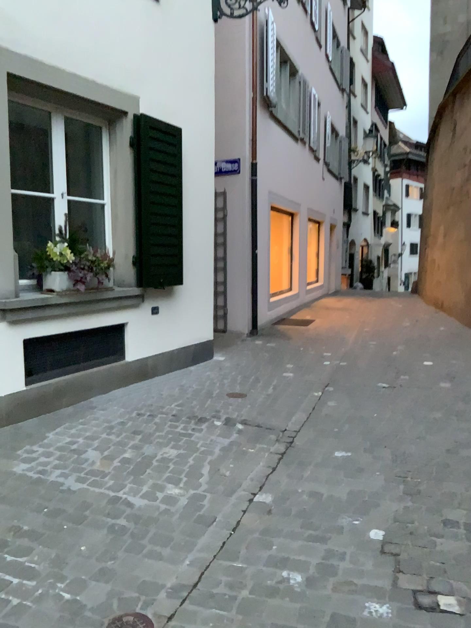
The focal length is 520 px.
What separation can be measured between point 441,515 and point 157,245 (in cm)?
331

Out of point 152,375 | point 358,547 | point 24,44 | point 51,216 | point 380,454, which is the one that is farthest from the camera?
point 152,375

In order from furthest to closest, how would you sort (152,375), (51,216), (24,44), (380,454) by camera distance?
(152,375), (51,216), (24,44), (380,454)

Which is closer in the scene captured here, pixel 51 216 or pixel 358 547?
pixel 358 547

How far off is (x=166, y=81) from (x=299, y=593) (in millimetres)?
4428

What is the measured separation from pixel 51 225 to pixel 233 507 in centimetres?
256

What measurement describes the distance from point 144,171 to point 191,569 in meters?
3.46

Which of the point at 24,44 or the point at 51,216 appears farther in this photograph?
the point at 51,216

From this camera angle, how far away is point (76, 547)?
2232mm

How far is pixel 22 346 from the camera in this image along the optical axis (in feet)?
12.2

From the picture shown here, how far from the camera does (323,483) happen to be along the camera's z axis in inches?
112

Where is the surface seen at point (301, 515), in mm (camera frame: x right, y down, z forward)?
(326, 1007, 2525)

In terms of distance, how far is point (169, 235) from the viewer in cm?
499

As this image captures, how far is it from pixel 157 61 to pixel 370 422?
3.64 metres

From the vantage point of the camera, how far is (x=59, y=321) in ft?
13.0

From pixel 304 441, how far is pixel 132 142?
2.92 metres

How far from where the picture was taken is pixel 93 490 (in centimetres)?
270

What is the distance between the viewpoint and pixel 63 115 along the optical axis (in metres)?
4.14

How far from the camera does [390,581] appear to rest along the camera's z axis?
2014 mm

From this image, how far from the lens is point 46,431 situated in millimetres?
3426

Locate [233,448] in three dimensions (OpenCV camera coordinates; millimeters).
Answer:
(-9, 901, 3314)

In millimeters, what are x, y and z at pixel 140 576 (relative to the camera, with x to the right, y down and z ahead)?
(-377, 1072, 2076)

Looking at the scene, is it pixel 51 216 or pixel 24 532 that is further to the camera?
pixel 51 216
